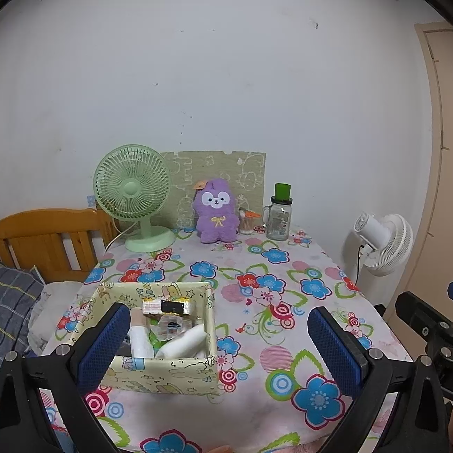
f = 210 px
To put the green desk fan at the yellow cartoon-print fabric box at (193, 376), which way in the frame must it move? Answer with up or down.
down
Moving the purple plush toy toward the green lid: is that a move to the left or to the right in this view?
right
Which direction on screen, down or up, brings the yellow cartoon-print fabric box at (193, 376) to the green lid?
up
In this image, would the wooden headboard at (41, 228) be right or left of the green lid?
left
The yellow cartoon-print fabric box at (193, 376) is fixed. To meet it, should the green desk fan go farther from the camera or closer to the camera? Reply with one of those two words.
closer
in this photo, which way does the purple plush toy have to slide to end up at the green desk fan: right or left?
left
In terms of the image's left and right, which way does the yellow cartoon-print fabric box at (193, 376) go to reach the wooden headboard at (41, 228)?
left
